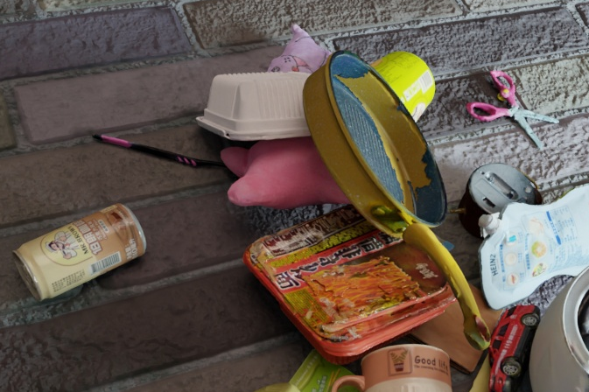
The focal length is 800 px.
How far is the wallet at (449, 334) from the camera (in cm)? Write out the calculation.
Opposite edges: (479, 289), (438, 348)
Real size across the line of sight ≈ 7.8 cm
Size in pixels = √((479 - 438)² + (348 - 289)²) = 72 px
Distance from the camera = focal length × real size / size in pixels = 800 × 7.8 / 72 = 86.7 cm
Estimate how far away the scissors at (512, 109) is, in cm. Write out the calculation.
Opposite edges: (469, 102), (543, 147)
Real size across the line of sight ≈ 11.5 cm
Size in pixels = √((543 - 469)² + (147 - 102)²) = 87 px
Distance from the camera = focal length × real size / size in pixels = 800 × 11.5 / 87 = 105.7 cm
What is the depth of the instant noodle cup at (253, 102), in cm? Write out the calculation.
Opposite edges: (196, 118), (305, 118)
Real size across the line of sight ≈ 11.9 cm
Size in pixels = 305 - 196 = 109 px
Distance from the camera = focal length × real size / size in pixels = 800 × 11.9 / 109 = 87.3 cm
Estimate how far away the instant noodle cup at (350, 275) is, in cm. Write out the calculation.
Opposite edges: (302, 222), (396, 338)
Real size across the line of sight ≈ 15.0 cm
Size in pixels = √((396 - 302)² + (338 - 222)²) = 149 px
Distance from the camera = focal length × real size / size in pixels = 800 × 15.0 / 149 = 80.5 cm
